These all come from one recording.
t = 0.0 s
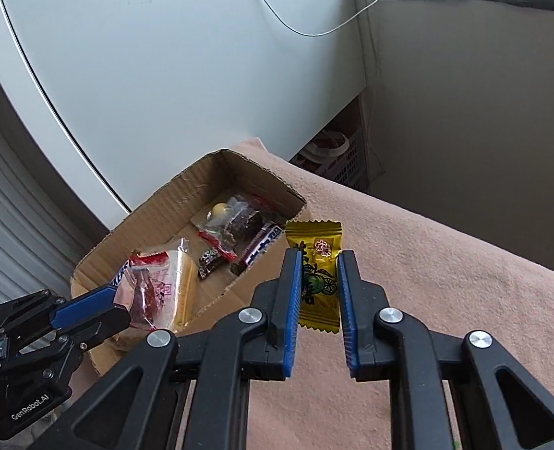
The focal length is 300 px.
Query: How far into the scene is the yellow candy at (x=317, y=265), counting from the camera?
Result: Looks like 11.7 centimetres.
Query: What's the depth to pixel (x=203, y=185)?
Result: Depth: 36.8 centimetres.
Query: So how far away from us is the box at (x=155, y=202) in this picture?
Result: Roughly 33.9 centimetres.
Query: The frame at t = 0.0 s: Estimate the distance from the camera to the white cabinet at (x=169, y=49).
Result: Approximately 32.3 centimetres.
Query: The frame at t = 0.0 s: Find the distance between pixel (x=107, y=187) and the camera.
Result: About 34.8 centimetres.
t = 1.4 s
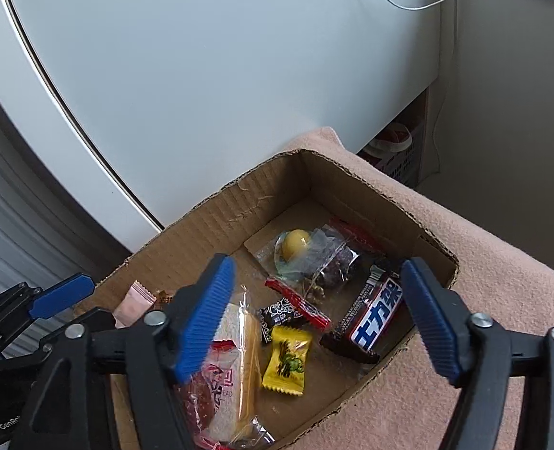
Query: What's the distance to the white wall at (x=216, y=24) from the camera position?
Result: 21.4 centimetres or so.
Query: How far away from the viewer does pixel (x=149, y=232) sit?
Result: Estimated at 28.4 centimetres.
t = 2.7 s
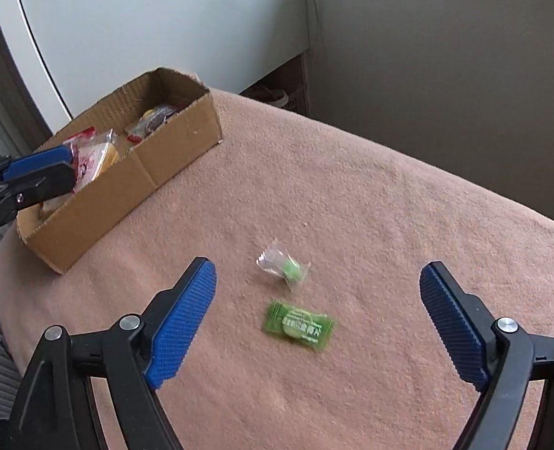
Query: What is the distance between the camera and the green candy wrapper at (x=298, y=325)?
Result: The depth is 19.6 centimetres.
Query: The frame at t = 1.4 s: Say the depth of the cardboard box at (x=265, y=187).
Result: Around 25.0 centimetres.
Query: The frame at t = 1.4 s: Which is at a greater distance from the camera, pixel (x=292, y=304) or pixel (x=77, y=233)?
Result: Pixel (x=77, y=233) is more distant.
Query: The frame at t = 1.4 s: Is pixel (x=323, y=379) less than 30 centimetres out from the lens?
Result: yes
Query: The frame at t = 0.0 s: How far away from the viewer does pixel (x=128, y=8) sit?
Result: It's about 25.5 centimetres away.
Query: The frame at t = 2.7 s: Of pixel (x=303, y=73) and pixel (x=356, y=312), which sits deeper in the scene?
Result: That would be pixel (x=303, y=73).
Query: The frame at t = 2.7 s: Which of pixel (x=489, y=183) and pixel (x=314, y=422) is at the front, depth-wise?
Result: Pixel (x=314, y=422), it seems.
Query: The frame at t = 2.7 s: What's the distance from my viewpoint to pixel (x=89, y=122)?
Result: The depth is 33.4 centimetres.
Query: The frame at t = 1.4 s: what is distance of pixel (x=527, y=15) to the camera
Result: 26.5 centimetres, roughly.
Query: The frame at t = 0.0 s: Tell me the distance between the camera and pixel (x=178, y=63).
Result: Pixel (x=178, y=63) sits about 34.3 centimetres away.
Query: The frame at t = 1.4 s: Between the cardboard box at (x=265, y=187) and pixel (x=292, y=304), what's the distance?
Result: Approximately 9.9 centimetres.
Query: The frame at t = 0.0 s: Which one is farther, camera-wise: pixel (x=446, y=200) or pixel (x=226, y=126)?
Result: Pixel (x=446, y=200).
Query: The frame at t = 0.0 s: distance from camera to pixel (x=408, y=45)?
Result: I'd estimate 50.7 centimetres.
